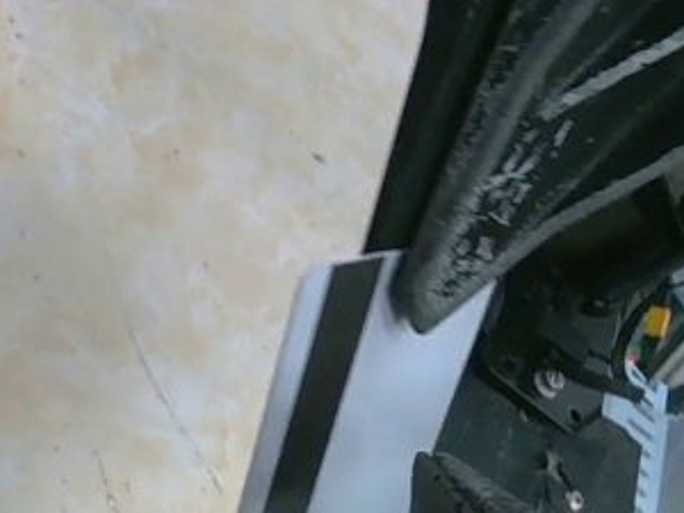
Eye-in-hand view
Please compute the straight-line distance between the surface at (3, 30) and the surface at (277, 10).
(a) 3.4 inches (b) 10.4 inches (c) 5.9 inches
c
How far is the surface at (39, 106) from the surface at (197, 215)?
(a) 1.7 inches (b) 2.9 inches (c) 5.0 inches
b
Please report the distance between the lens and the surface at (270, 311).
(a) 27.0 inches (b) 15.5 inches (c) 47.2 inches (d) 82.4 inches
b
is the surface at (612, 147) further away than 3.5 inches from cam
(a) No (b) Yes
b
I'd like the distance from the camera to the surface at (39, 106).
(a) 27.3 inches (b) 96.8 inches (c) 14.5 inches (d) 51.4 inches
c
